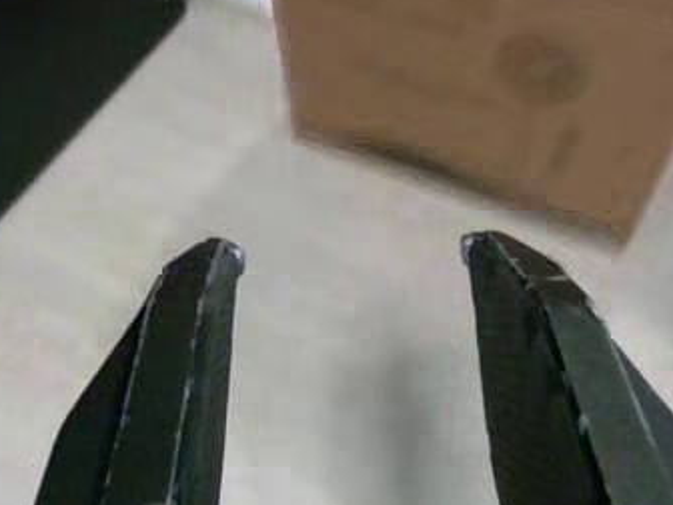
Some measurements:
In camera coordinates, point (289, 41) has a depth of 84 cm.
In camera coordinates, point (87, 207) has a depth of 98 cm.
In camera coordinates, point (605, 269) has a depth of 92 cm.
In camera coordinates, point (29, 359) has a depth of 88 cm.
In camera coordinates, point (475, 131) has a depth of 84 cm.
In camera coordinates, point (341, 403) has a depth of 85 cm.
